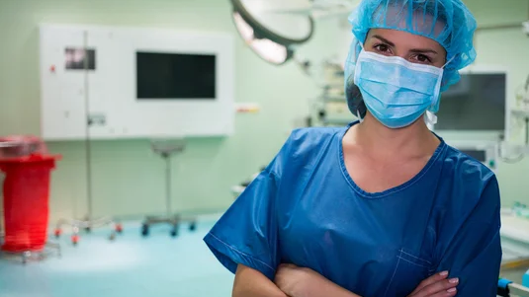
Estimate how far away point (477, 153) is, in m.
3.38
